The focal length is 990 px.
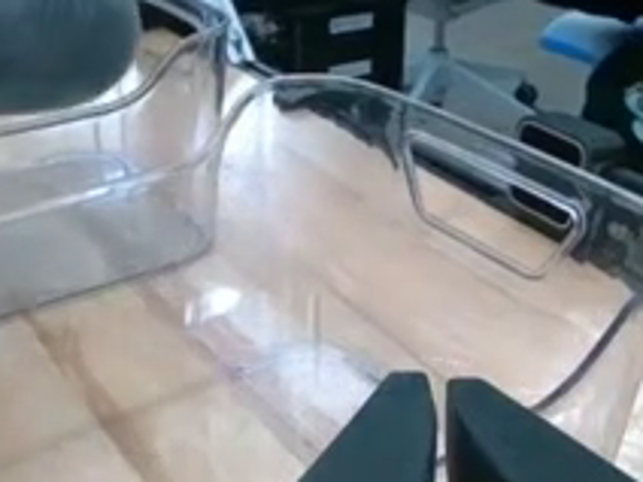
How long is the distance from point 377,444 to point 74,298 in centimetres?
36.8

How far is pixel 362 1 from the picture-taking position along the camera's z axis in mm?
898

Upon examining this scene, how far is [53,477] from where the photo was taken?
33.9cm

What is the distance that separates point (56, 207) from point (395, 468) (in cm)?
39.0

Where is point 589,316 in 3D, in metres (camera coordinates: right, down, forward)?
(0.117, 0.033, 0.425)

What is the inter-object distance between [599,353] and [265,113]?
1.025ft

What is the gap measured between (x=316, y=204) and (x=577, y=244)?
0.453ft

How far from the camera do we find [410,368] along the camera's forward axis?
392 millimetres

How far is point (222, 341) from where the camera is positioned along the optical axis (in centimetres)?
40.9

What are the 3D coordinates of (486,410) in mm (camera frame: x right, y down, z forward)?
(16, 16, 93)

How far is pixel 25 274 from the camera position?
1.415ft

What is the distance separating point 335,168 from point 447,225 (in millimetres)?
94

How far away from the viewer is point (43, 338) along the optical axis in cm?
41.0

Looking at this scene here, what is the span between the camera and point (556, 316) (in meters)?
0.426

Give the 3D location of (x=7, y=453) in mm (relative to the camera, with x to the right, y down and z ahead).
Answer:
(-111, 75, 350)

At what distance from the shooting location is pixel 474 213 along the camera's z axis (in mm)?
502

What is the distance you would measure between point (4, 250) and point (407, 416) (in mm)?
366

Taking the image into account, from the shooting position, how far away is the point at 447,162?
54.5 cm
